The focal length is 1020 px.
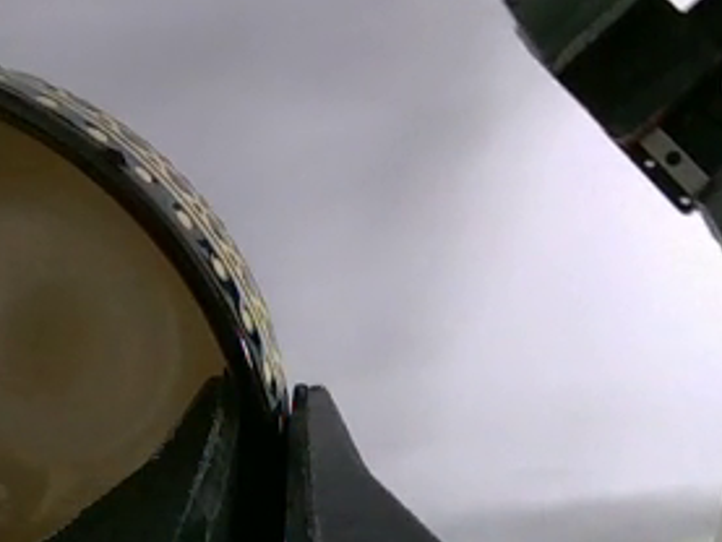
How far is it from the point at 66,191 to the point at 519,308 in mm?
658

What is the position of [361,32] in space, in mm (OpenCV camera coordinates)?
(0, -155, 668)

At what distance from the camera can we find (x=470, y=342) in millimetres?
798

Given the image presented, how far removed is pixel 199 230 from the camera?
5.16 inches

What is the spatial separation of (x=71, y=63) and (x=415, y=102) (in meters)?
0.229

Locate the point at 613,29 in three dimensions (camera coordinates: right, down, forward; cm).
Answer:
(9.7, -9.3, 39.9)

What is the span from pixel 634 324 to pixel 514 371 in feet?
0.331

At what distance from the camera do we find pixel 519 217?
2.467 ft

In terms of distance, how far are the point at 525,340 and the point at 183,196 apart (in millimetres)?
689

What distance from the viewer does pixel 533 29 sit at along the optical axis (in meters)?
0.360

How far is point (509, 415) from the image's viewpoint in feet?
2.747

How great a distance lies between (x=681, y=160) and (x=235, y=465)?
1.039ft

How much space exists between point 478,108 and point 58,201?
574 mm

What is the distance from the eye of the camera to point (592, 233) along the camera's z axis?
0.768m

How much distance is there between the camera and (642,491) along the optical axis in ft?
2.961

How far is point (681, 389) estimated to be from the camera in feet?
2.801

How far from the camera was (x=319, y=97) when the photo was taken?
2.244ft

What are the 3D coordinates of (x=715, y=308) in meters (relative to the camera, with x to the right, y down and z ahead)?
(0.280, 0.030, 0.820)
